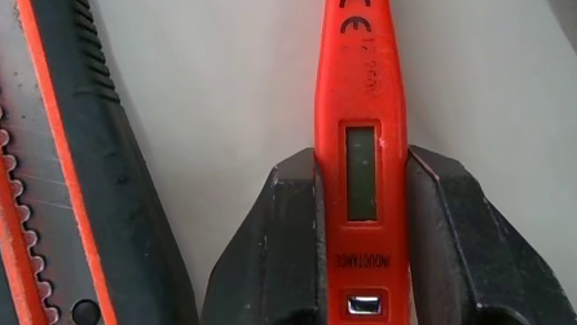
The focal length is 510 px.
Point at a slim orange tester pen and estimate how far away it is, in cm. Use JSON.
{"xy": [357, 139], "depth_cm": 9.0}
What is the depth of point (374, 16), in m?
0.092
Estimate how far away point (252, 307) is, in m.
0.060
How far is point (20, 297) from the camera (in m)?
0.091
